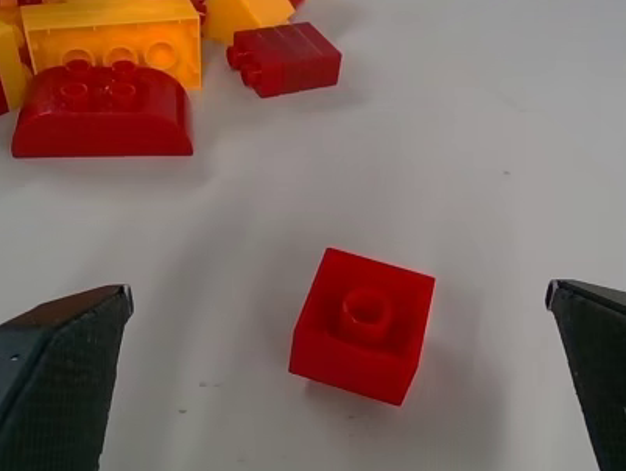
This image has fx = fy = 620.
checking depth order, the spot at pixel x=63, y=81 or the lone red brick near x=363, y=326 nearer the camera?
the lone red brick near x=363, y=326
